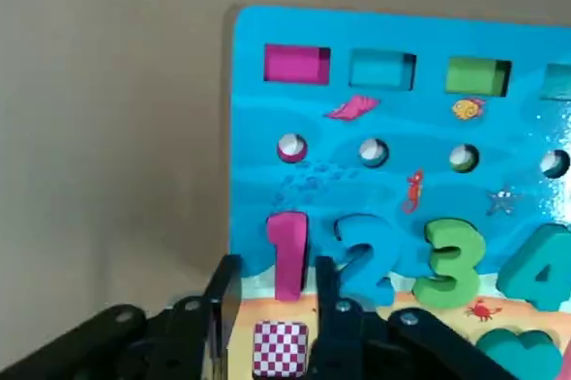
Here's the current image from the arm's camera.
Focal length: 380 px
Q: Going by the picture from the wrist, should the gripper shift up or shift down to point at the red-and-white checkered square near (280, 346)?
A: Down
Q: Along the tool's pointing axis, how far past the tip is the red-and-white checkered square near (280, 346)?
A: 0.9 cm
